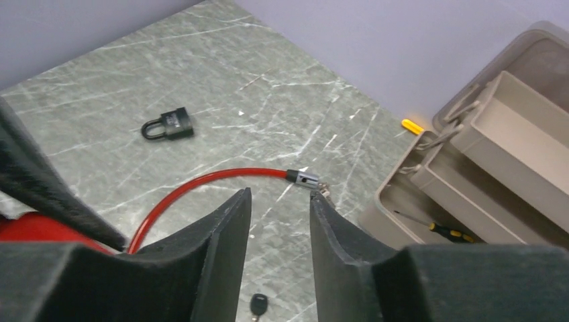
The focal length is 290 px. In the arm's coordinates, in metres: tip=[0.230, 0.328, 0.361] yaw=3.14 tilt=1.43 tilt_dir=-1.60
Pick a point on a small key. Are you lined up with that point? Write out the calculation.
Small key: at (260, 300)
Going straight down, the gripper lands at: (245, 292)
Error right in the image ≈ 0.022 m
Error up in the image ≈ -0.011 m
Image right, in the arm's axes = (cos(yaw), sin(yaw)) = (cos(3.14), sin(3.14)) = (-1.000, 0.002)
Image up, in the arm's axes = (-sin(yaw), cos(yaw)) = (-0.002, -1.000)
Move = error right × image right + error up × image up = 0.022 × (-1.000, 0.002) + (-0.011) × (-0.002, -1.000) = (-0.022, 0.011) m
Target = tip + move = (0.230, 0.328) + (-0.022, 0.011) = (0.208, 0.339) m
Distance to move = √((-0.022)² + 0.011²) = 0.025 m
Lined up (within 0.02 m)? 0.025 ≥ 0.02, so no
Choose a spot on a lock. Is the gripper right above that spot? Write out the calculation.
Lock: at (174, 121)
Going straight down, the gripper lands at: (245, 292)
Error right in the image ≈ -0.154 m
Error up in the image ≈ 0.282 m
Image right, in the arm's axes = (cos(yaw), sin(yaw)) = (cos(3.14), sin(3.14)) = (-1.000, 0.002)
Image up, in the arm's axes = (-sin(yaw), cos(yaw)) = (-0.002, -1.000)
Move = error right × image right + error up × image up = -0.154 × (-1.000, 0.002) + 0.282 × (-0.002, -1.000) = (0.153, -0.282) m
Target = tip + move = (0.230, 0.328) + (0.153, -0.282) = (0.383, 0.046) m
Distance to move = √(0.153² + (-0.282)²) = 0.321 m
Lined up (within 0.02 m)? 0.321 ≥ 0.02, so no
